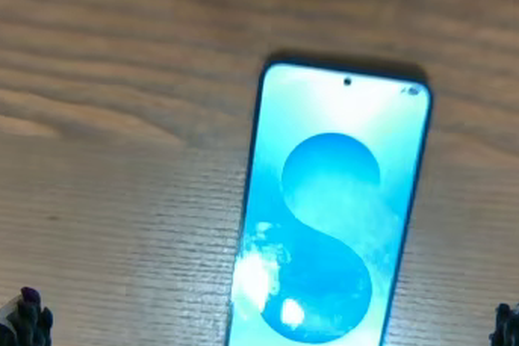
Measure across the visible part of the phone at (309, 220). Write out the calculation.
Real size ≈ 7.4 cm
Edges: (243, 211), (404, 235)
Apparent size = √((404 - 243)² + (235 - 211)²) = 163 px
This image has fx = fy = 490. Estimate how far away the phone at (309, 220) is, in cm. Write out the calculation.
Depth = focal length × real size / apparent size = 490 × 7.4 / 163 = 22.2 cm
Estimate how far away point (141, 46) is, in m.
0.222
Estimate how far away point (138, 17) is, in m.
0.219
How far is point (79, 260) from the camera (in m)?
0.245
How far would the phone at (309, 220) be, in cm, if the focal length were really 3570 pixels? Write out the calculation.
Depth = focal length × real size / apparent size = 3570 × 7.4 / 163 = 162.1 cm
